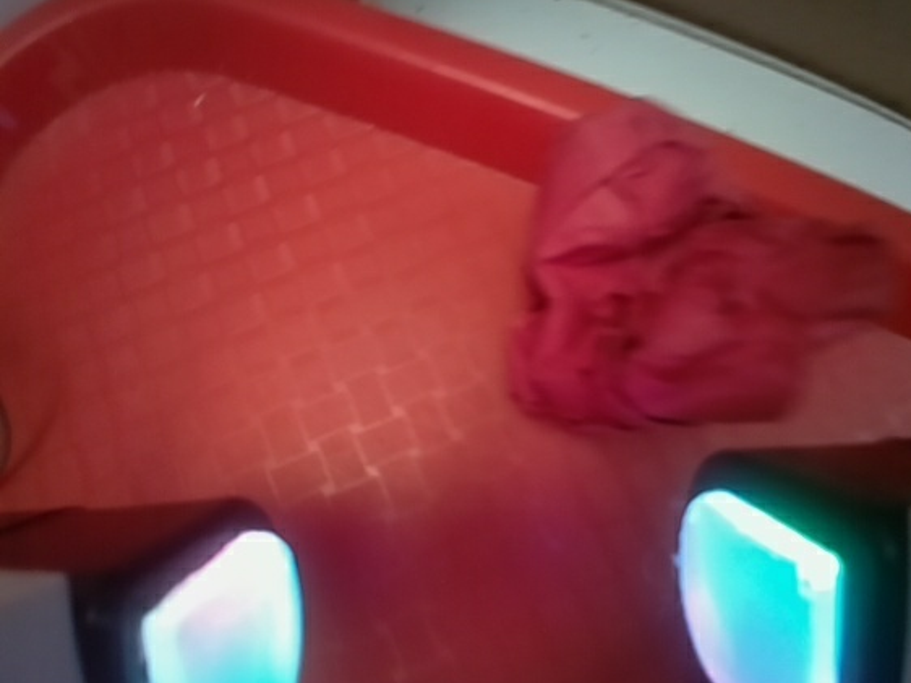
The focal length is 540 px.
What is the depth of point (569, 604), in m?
0.09
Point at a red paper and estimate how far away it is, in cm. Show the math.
Location: (683, 302)
Opposite edges: (531, 248), (882, 312)
Size in the image = sqrt((882 - 531)^2 + (312 - 248)^2) = 357 px
Actual size ≈ 4.8 cm
Distance = focal length * actual size / size in the image = 540 * 4.8 / 357 = 7.3 cm
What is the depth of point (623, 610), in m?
0.10
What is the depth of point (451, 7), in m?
0.13
